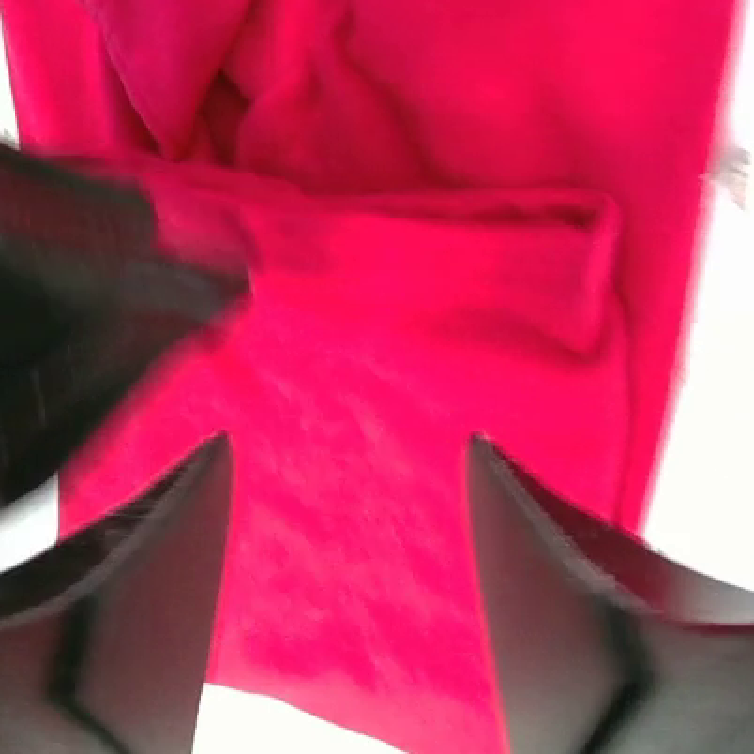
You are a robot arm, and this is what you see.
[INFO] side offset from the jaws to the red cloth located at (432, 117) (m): right: 0.021
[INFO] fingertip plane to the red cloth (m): 0.079
